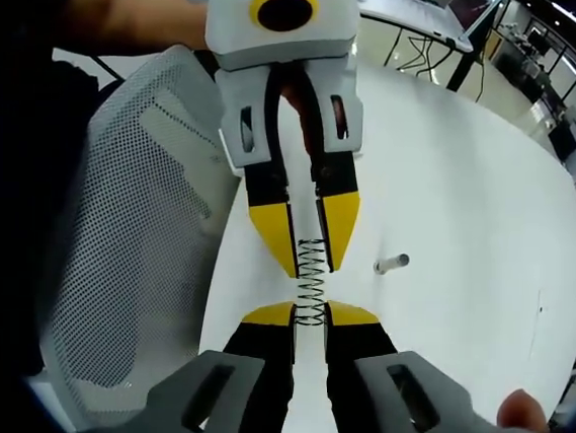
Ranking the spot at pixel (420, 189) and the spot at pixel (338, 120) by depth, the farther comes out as the spot at pixel (420, 189).
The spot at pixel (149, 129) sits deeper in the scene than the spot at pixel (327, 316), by 7.9 cm.
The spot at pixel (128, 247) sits 16.4 cm from the camera.
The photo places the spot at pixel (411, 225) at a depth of 23.4 cm.
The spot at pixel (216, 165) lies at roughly 27.7 cm from the camera.
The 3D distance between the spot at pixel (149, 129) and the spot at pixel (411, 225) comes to 31.6 cm.
